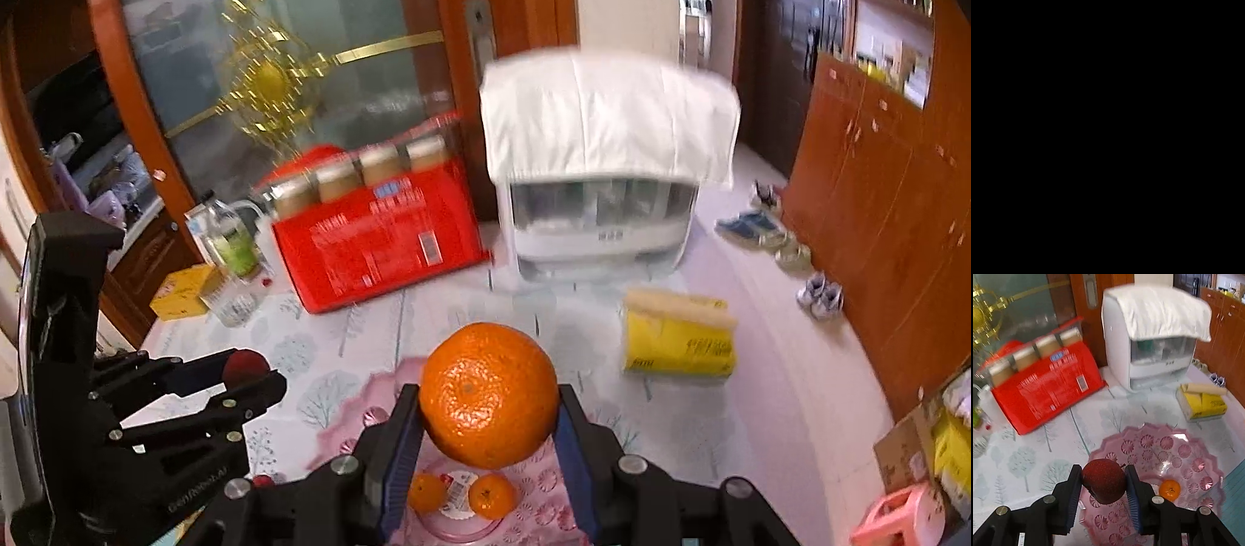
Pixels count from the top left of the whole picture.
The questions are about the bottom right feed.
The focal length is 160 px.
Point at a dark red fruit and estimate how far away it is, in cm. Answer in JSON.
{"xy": [1104, 481], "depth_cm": 10.2}
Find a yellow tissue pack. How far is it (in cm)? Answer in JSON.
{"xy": [1202, 403], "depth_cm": 35.1}
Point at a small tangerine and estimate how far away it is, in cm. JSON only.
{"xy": [1169, 489], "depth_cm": 26.5}
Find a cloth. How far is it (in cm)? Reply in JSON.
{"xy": [1156, 337], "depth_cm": 28.1}
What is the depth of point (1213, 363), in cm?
152.4
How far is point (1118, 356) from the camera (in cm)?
38.2
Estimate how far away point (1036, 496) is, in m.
0.318
